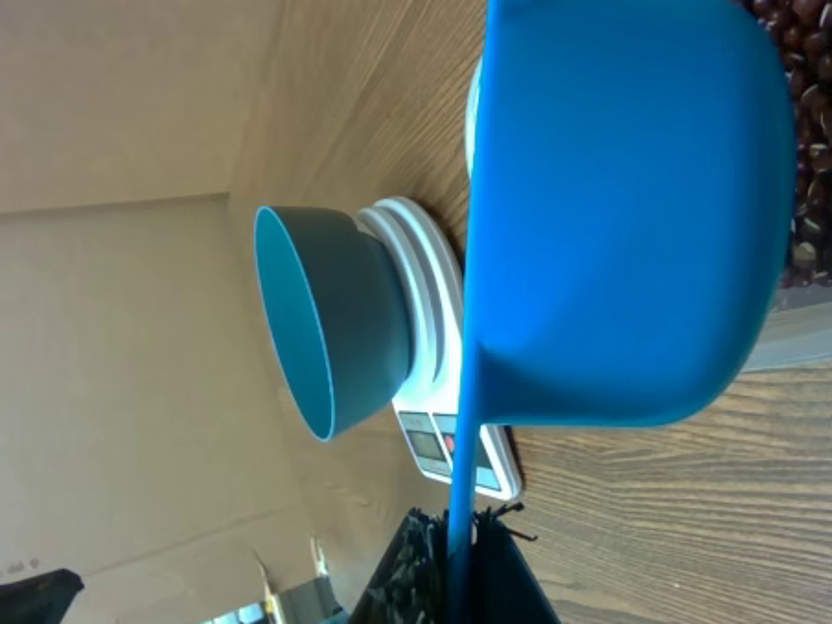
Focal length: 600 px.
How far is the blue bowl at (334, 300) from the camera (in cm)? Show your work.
Actual size ≈ 13.6 cm
Edges: (308, 208), (364, 416)
Size in the image = √((364 - 308)² + (416 - 208)²) = 215 px
Depth = focal length × actual size / size in the image = 600 × 13.6 / 215 = 38.0 cm
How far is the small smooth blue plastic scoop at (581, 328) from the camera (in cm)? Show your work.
Actual size ≈ 4.1 cm
Edges: (464, 321), (754, 340)
Size in the image = √((754 - 464)² + (340 - 321)²) = 291 px
Depth = focal length × actual size / size in the image = 600 × 4.1 / 291 = 8.5 cm
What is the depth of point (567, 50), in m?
0.08
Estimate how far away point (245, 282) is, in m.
1.14
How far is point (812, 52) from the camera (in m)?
0.15
